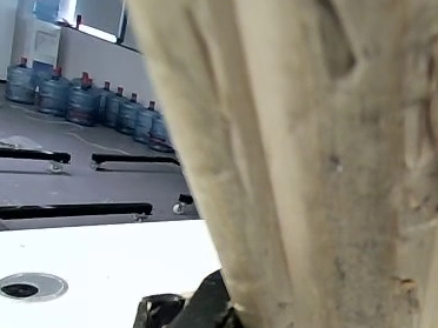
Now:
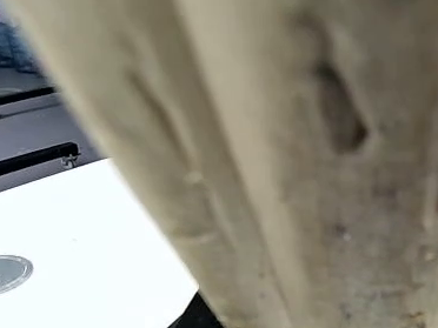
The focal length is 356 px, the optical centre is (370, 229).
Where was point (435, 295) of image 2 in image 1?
moved
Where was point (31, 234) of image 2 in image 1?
[79, 264]
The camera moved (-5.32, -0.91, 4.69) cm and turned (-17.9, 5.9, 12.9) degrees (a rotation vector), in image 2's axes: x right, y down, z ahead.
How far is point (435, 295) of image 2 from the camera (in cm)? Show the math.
Same point in image 1: it moved, so can't triangulate
Estimated depth ≈ 5.1 cm
